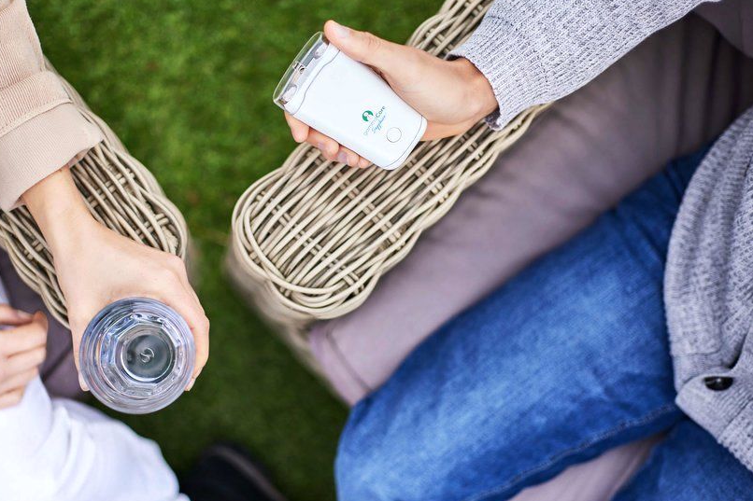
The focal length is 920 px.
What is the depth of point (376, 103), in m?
0.72
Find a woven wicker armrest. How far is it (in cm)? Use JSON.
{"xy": [92, 178], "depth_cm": 75.7}
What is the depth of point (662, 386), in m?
0.82
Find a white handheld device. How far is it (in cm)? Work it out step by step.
Location: (348, 104)
Edges: (291, 64), (412, 148)
Size in the image = √((412 - 291)² + (148 - 64)²) = 147 px
True size ≈ 11.4 cm
Depth = focal length × true size / size in the image = 920 × 11.4 / 147 = 71.3 cm
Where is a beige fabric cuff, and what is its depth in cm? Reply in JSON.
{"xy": [35, 152], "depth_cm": 70.5}
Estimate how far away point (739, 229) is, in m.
0.75
